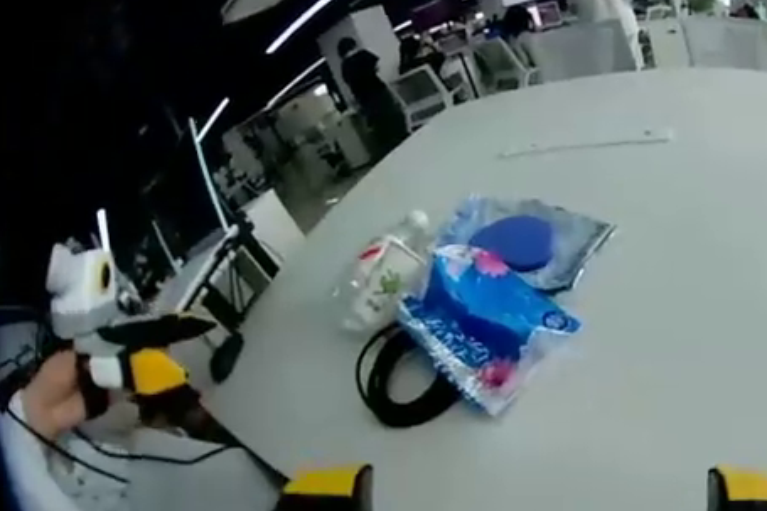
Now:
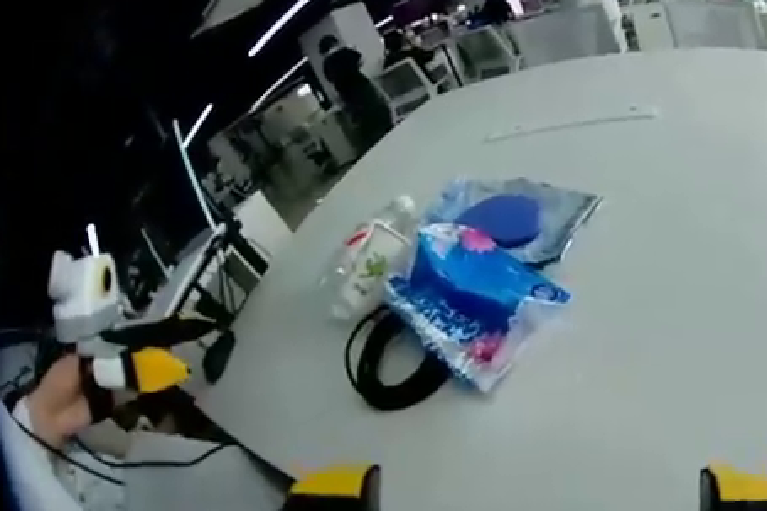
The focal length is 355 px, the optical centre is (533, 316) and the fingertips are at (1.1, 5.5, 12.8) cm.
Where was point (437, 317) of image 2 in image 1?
[449, 340]
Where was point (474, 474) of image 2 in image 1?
[481, 494]
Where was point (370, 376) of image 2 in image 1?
[380, 392]
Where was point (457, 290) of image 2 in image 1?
[470, 315]
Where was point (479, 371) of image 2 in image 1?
[489, 396]
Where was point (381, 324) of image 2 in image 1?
[392, 341]
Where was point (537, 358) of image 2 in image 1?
[546, 384]
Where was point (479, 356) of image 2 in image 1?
[489, 381]
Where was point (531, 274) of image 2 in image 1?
[543, 300]
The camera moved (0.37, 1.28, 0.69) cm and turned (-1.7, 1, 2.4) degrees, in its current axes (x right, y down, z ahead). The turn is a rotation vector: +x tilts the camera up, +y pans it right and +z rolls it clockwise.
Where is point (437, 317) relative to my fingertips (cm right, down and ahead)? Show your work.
Same point in image 1: (449, 340)
Lens distortion: small
Corrected for the turn = (449, 340) rotated by (1.7, -1, -2.4) degrees = (443, 333)
Shift in y = 333 − 317 = 16 px
Pixels from centre = 333 − 316 = 17 px
Depth = (focal length × move down − pixels from centre × move ahead) / shift = (355 × 1.28 − 17 × 0.69) / 16 = (454.4 − 11.73) / 16 = 442.67 / 16 = 27.7 cm
Right of the camera ≈ -7.7 cm
Down from the camera ≈ 0.1 cm
Offset = (right, down, depth) − fingertips = (-7.7, 0.1, 27.7) − (1.1, 5.5, 12.8) = (-8.8, -5.4, 14.9) cm
Between the fingers? no
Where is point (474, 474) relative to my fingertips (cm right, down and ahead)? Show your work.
Same point in image 1: (481, 494)
Lens distortion: too large to triangulate
Depth by eye ≈ 21.6 cm
Right of the camera ≈ -3.9 cm
Down from the camera ≈ 10.5 cm
Offset = (right, down, depth) − fingertips = (-3.9, 10.5, 21.6) − (1.1, 5.5, 12.8) = (-5.0, 5.0, 8.8) cm
Between the fingers? no
